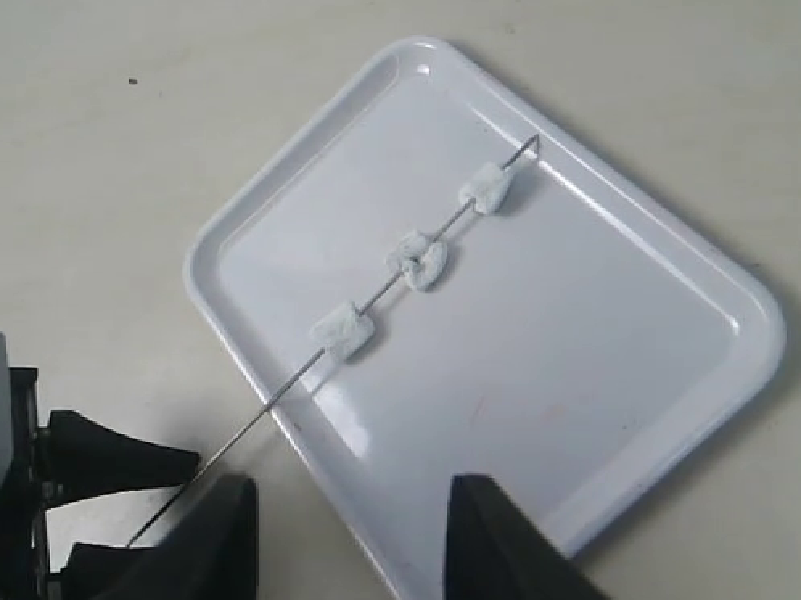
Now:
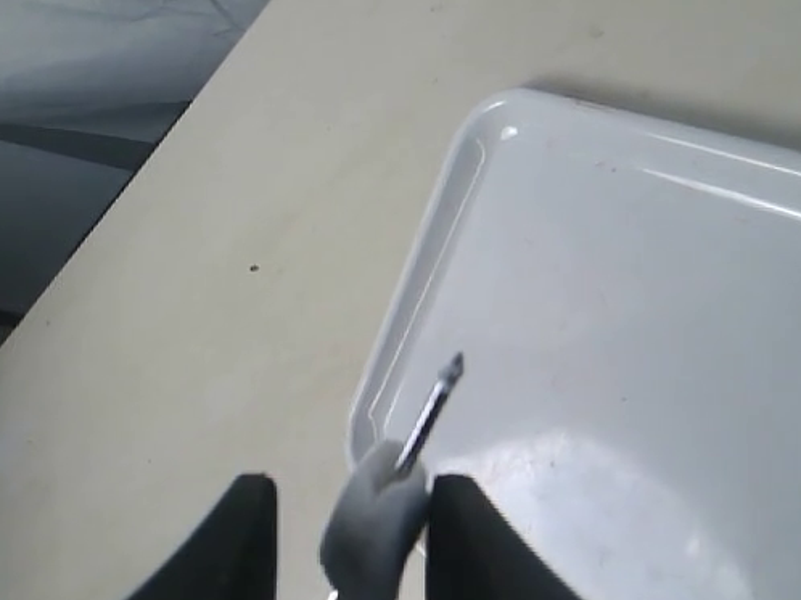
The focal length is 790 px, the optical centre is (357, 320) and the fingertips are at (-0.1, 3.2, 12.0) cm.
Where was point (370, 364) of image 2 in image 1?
[231, 204]
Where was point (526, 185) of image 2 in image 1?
[420, 115]
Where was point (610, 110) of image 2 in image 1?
[501, 86]
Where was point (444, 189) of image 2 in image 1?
[351, 91]
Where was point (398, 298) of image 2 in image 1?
[280, 160]
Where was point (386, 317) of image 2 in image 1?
[264, 172]
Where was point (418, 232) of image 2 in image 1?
[319, 115]
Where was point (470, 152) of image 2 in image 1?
[385, 70]
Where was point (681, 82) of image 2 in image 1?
[553, 89]
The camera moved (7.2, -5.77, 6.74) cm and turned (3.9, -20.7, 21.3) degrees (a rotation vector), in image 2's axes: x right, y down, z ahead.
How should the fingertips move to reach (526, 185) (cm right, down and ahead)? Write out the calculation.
Match in image 1: (420, 115)
Lens distortion: small
Corrected for the turn = (420, 115) rotated by (-3.9, 20.7, -21.3) degrees = (640, 92)
Disparity in x = 640 − 526 = 114 px
Pixels from centre = 640 − 357 = 283 px
Depth = (focal length × move right − pixels from centre × move ahead) / disparity = (790 × 7.2 − 283 × 6.74) / 114 = (5688 − 1907.42) / 114 = 3780.58 / 114 = 33.2 cm
Right of the camera = (x − centre x) × depth / focal length = (526 − 357) × 33.2 / 790 = 7.1 cm
Down from the camera = (y − centre y) × depth / focal length = (185 − 320) × 33.2 / 790 = -5.7 cm
Offset = (right, down, depth) − fingertips = (7.1, -5.7, 33.2) − (-0.1, 3.2, 12.0) = (7.2, -8.9, 21.2) cm
Between the fingers? no
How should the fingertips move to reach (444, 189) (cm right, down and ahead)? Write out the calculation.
Match in image 1: (351, 91)
Lens distortion: small
Corrected for the turn = (351, 91) rotated by (-3.9, 20.7, -21.3) degrees = (561, 103)
Disparity in x = 561 − 444 = 117 px
Pixels from centre = 561 − 357 = 204 px
Depth = (focal length × move right − pixels from centre × move ahead) / disparity = (790 × 7.2 − 204 × 6.74) / 117 = (5688 − 1374.96) / 117 = 4313.04 / 117 = 36.9 cm
Right of the camera = (x − centre x) × depth / focal length = (444 − 357) × 36.9 / 790 = 4.1 cm
Down from the camera = (y − centre y) × depth / focal length = (189 − 320) × 36.9 / 790 = -6.1 cm
Offset = (right, down, depth) − fingertips = (4.1, -6.1, 36.9) − (-0.1, 3.2, 12.0) = (4.2, -9.3, 24.9) cm
Between the fingers? no
